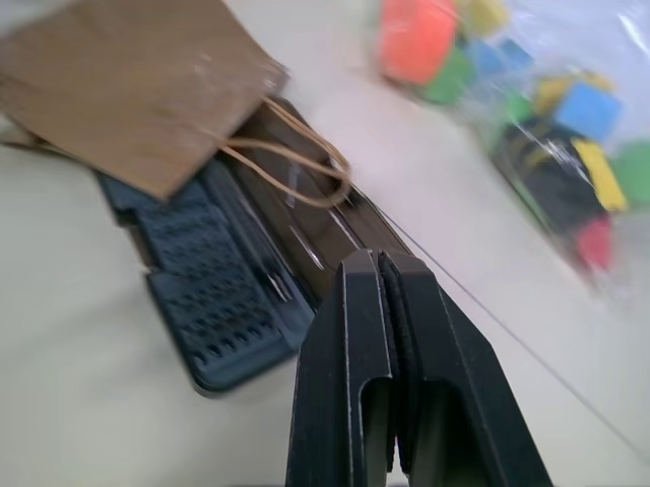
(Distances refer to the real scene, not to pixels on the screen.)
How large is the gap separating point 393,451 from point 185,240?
18.9cm

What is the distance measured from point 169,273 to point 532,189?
30.9 centimetres

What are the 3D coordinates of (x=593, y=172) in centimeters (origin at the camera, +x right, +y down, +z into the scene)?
(23.5, -6.0, 33.9)

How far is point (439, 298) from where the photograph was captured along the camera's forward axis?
0.072m

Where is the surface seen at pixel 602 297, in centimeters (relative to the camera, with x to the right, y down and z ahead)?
(26.2, 5.0, 36.6)

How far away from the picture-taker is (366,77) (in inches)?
16.93

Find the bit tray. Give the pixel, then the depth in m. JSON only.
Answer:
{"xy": [203, 295], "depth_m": 0.217}

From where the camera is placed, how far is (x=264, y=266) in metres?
0.236

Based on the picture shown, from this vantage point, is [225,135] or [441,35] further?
[441,35]

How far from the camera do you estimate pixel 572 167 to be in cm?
33.9

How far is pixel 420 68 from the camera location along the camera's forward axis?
1.249 feet

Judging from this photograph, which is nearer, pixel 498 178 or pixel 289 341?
pixel 289 341

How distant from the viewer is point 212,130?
10.18 inches

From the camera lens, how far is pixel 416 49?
0.368 m

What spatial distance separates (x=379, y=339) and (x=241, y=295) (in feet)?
0.551

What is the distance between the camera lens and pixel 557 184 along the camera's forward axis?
34.3cm

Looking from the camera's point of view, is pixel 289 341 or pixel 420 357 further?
pixel 289 341

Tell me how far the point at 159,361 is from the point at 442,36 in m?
0.351
